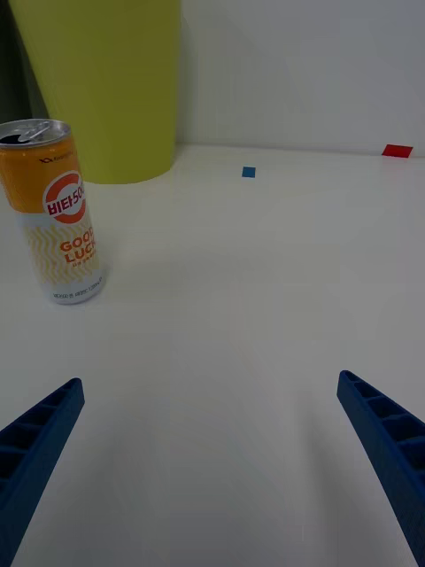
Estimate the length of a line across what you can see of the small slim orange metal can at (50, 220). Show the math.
Actual size ≈ 13.6 cm
Edge pixels: (28, 120), (68, 303)
Apparent size = sqrt((68 - 28)^2 + (303 - 120)^2) = 187 px
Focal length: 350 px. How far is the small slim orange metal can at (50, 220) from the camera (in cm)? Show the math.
Distance from the camera = focal length * actual size / apparent size = 350 * 13.6 / 187 = 25.5 cm
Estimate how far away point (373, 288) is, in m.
0.314
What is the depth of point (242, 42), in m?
0.492
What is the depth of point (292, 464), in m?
0.194
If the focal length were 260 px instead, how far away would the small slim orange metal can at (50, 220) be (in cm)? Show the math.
Distance from the camera = focal length * actual size / apparent size = 260 * 13.6 / 187 = 18.9 cm
